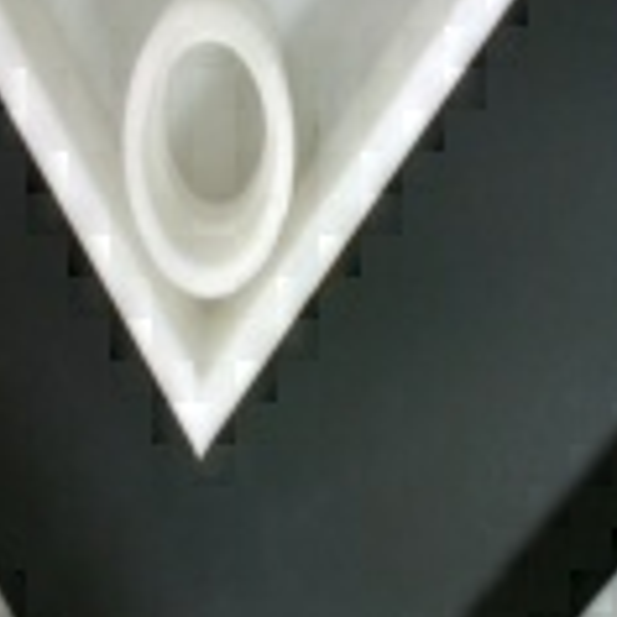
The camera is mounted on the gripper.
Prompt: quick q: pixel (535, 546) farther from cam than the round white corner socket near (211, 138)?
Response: Yep

